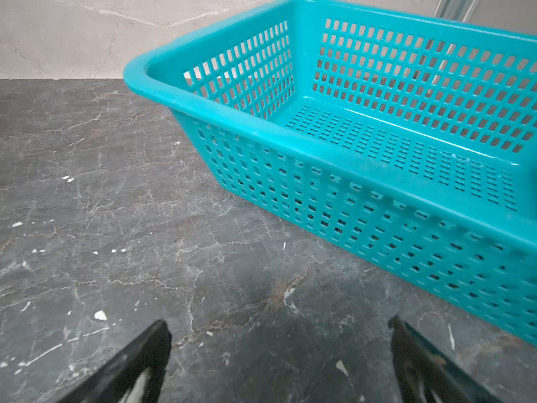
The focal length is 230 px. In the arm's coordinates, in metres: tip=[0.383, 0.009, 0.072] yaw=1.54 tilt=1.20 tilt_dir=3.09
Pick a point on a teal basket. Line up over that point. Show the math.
Teal basket: at (424, 137)
Where the gripper would land: (280, 358)
Offset right in the picture ≈ 0.174 m
Offset up in the picture ≈ 0.217 m
Picture right, in the arm's axes = (cos(yaw), sin(yaw)) = (cos(1.54), sin(1.54)) = (0.031, 1.000)
Picture up, in the arm's axes = (-sin(yaw), cos(yaw)) = (-1.000, 0.031)
Move = offset right · picture right + offset up · picture up = 0.174 · (0.031, 1.000) + 0.217 · (-1.000, 0.031) = (-0.212, 0.181) m
Target = tip + move = (0.383, 0.009) + (-0.212, 0.181) = (0.171, 0.190) m
Distance to move = √((-0.212)² + 0.181²) = 0.279 m
Lined up already (within 0.02 m)? 0.279 ≥ 0.02, so no
